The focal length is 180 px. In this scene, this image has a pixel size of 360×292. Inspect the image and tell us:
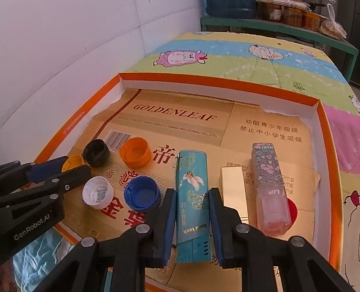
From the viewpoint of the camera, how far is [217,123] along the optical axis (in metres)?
0.205

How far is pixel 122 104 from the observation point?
0.858 ft

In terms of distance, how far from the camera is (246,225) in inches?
3.08

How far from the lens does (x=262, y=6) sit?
0.627m

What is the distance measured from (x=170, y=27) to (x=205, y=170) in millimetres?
563

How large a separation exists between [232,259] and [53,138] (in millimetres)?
225

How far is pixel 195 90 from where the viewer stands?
242 millimetres

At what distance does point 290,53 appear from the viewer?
0.365 metres

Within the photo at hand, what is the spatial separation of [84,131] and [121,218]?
5.59 inches

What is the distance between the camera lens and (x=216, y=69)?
1.017 ft

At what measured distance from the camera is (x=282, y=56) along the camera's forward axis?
1.142 feet

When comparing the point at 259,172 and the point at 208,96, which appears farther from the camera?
the point at 208,96

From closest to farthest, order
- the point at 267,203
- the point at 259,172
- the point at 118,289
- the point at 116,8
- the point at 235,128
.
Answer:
the point at 118,289, the point at 267,203, the point at 259,172, the point at 235,128, the point at 116,8

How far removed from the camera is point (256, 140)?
0.181 m

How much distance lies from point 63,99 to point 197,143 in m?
0.240

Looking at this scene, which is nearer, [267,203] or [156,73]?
[267,203]

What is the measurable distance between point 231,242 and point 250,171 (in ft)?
0.314

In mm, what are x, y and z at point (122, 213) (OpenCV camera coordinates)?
(-51, 59, 148)

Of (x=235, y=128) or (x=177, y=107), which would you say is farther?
(x=177, y=107)

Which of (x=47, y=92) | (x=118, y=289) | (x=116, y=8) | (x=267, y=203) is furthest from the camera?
(x=116, y=8)

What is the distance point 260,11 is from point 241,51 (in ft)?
1.899

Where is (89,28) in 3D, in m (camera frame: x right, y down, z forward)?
(-0.173, -0.215, 0.254)

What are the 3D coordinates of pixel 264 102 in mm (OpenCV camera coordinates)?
(107, -56, 211)
